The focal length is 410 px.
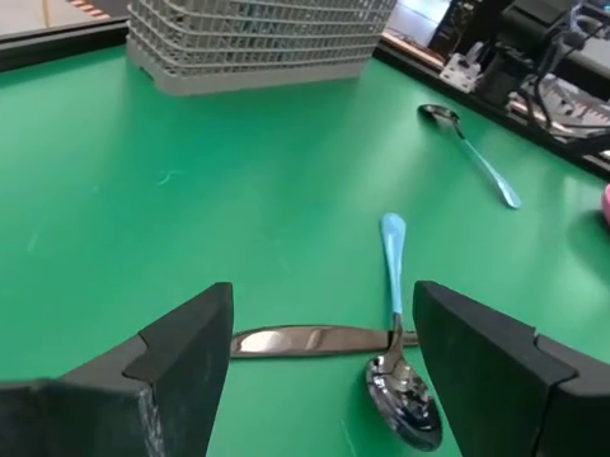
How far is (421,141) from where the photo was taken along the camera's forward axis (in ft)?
1.564

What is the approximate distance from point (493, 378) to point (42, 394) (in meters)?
0.069

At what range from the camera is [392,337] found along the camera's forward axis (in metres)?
0.254

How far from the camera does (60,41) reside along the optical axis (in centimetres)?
34.3

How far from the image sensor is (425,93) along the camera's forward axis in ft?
1.971

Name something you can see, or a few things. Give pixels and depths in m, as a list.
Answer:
- spoon [400,368]: 0.225 m

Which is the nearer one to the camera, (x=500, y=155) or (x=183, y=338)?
(x=183, y=338)

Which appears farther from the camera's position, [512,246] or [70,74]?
[512,246]

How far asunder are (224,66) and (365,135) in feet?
0.522

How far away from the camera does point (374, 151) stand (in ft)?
1.381

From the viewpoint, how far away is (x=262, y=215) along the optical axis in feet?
0.969

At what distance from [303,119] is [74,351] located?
12.07 inches

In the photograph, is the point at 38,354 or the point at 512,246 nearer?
the point at 38,354

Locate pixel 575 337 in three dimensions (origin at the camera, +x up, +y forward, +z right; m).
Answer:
(-0.083, 0.320, 0.207)

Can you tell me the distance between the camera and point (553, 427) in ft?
0.196

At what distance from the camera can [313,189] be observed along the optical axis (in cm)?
33.9

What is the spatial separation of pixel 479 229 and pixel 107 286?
0.318 meters

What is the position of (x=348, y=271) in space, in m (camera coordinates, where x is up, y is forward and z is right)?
(-0.029, 0.285, 0.030)
